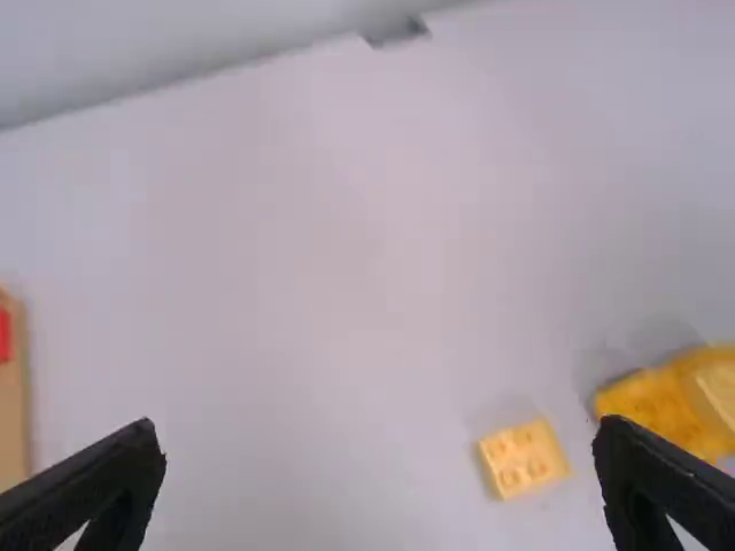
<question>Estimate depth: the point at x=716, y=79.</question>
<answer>0.432 metres or so.</answer>
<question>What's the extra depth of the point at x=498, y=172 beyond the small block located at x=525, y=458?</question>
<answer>Depth difference is 0.134 metres.</answer>
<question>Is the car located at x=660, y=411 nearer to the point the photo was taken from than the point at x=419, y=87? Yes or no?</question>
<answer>yes</answer>
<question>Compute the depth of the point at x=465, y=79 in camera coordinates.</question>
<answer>Roughly 0.438 metres from the viewpoint.</answer>
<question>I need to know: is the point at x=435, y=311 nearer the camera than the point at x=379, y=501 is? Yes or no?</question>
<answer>no</answer>
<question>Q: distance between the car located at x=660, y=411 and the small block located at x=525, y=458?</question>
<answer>Approximately 0.084 metres.</answer>
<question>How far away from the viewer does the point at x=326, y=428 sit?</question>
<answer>Depth: 0.274 metres.</answer>
